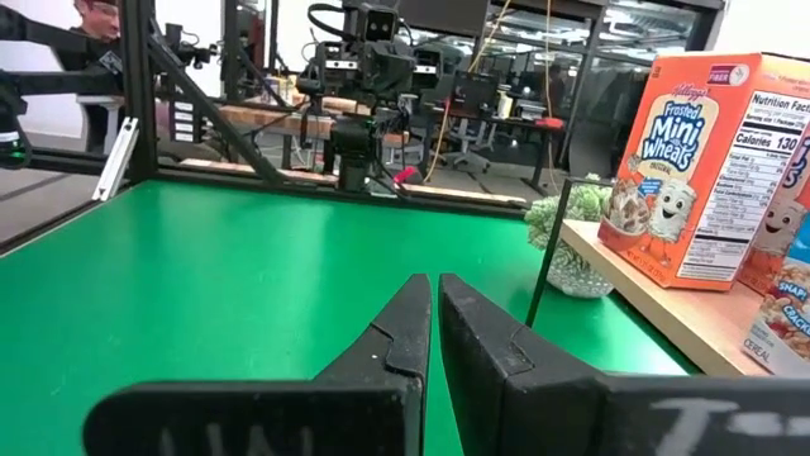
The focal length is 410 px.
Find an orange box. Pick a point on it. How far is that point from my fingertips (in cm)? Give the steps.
Where the fingertips would meet: at (443, 296), depth ~ 10.9 cm
Orange box: at (695, 166), depth ~ 21.8 cm
Ahead = object depth - fingertip depth = 21.8 - 10.9 = 10.9 cm
Right of the fingertips ~ 14.5 cm
Down from the fingertips ~ -5.0 cm
Total distance = sqrt(ahead**2 + right**2 + down**2) = sqrt(10.9**2 + 14.5**2 + (-5.0)**2) = 18.8 cm
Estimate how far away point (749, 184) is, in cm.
21.0
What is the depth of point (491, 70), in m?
4.45
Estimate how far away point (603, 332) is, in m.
0.52
